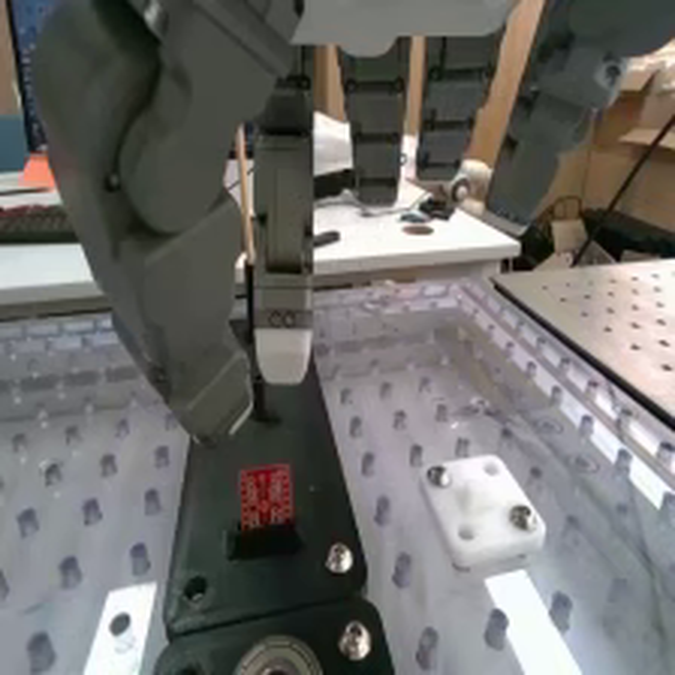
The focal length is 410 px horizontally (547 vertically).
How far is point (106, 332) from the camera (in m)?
0.309
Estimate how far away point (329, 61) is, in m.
2.256
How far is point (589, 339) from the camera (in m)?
0.301
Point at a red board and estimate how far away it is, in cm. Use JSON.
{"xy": [266, 492], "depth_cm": 15.3}
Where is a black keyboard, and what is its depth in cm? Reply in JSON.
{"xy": [19, 224], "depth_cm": 77.3}
